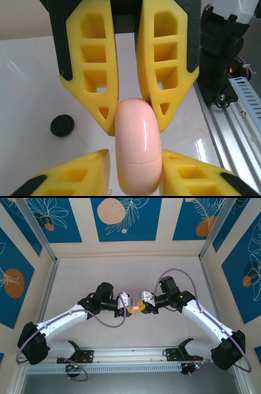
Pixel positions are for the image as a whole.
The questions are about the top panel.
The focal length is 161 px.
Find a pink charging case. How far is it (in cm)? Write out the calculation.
Location: (136, 123)
Edge pixels: (115, 148), (161, 145)
Size in the image = sqrt((161 - 115)^2 + (148 - 145)^2) = 46 px
Real size ≈ 2.0 cm
Distance from the camera = focal length * real size / size in the image = 161 * 2.0 / 46 = 7.0 cm
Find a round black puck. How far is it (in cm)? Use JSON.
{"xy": [62, 125], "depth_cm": 33.0}
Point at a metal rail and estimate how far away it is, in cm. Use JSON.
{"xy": [240, 118], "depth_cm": 32.9}
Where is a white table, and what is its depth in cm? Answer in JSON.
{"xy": [33, 81], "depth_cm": 44.8}
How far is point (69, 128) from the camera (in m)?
0.328
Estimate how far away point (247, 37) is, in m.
0.505
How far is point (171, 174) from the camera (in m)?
0.062
